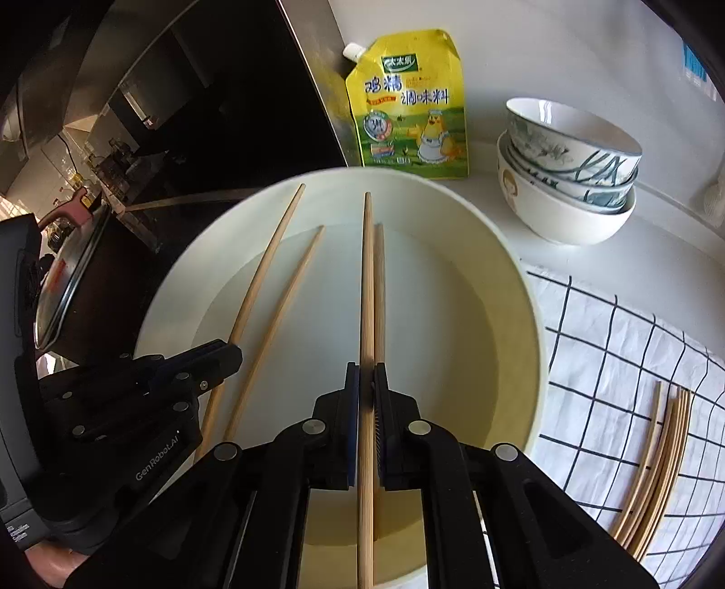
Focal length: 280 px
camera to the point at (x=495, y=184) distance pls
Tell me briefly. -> The point at (x=495, y=184) has a depth from the camera of 0.267 metres.
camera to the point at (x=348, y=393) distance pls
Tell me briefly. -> The point at (x=348, y=393) has a depth from the camera of 0.099 metres.
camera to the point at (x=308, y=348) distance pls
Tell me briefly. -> The point at (x=308, y=348) has a depth from the camera of 0.202 metres.
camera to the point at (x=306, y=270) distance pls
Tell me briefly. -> The point at (x=306, y=270) has a depth from the camera of 0.236 metres.
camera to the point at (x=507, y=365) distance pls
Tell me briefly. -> The point at (x=507, y=365) has a depth from the camera of 0.148 metres.
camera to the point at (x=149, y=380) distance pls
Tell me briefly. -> The point at (x=149, y=380) has a depth from the camera of 0.106 metres.
